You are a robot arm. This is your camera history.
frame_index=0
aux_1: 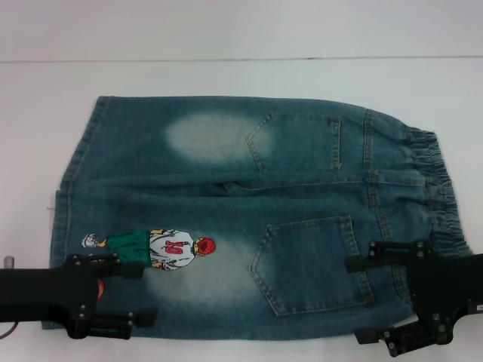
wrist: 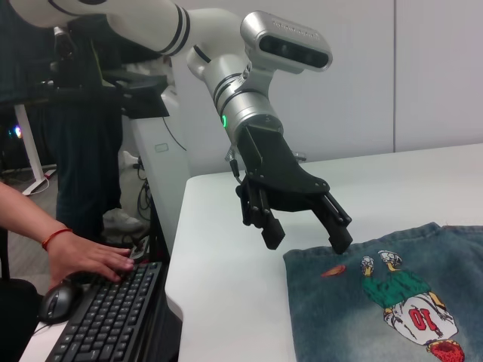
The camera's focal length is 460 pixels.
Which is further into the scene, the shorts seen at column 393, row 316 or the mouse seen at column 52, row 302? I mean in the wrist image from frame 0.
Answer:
I'd go with the mouse.
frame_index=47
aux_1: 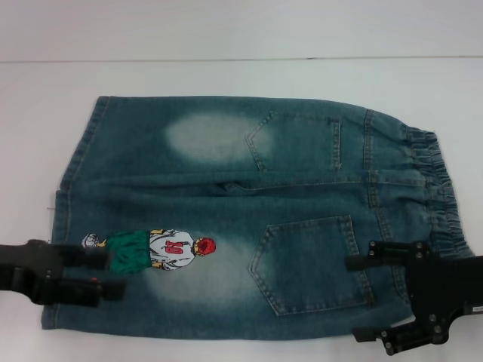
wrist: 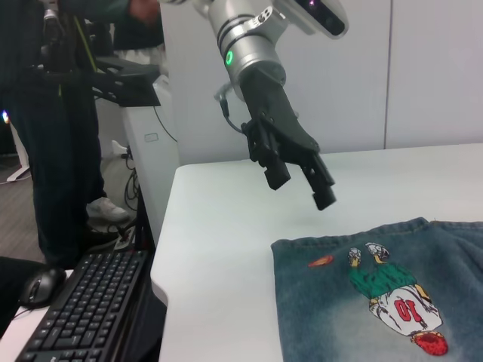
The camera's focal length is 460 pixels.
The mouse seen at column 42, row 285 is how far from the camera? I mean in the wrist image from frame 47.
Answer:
I'd say 793 millimetres.
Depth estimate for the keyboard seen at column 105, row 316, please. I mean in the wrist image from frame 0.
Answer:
It's roughly 765 millimetres from the lens.
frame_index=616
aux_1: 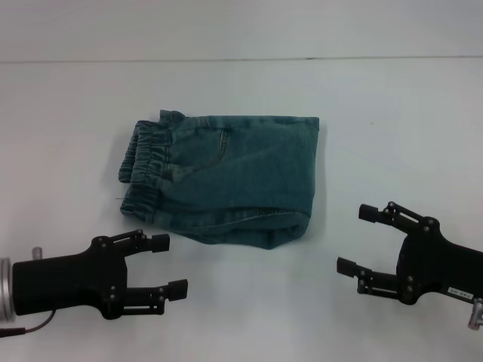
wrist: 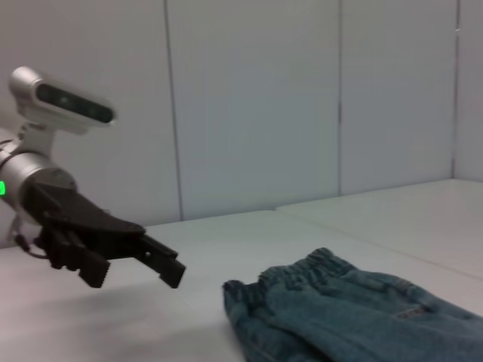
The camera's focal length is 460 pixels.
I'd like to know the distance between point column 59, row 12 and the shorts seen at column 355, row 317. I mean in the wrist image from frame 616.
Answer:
Roughly 616 millimetres in a straight line.
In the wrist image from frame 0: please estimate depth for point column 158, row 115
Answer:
About 1542 millimetres.
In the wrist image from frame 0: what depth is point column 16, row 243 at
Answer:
It's 2337 millimetres away.
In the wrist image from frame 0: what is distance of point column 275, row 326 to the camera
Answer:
410 millimetres, roughly.
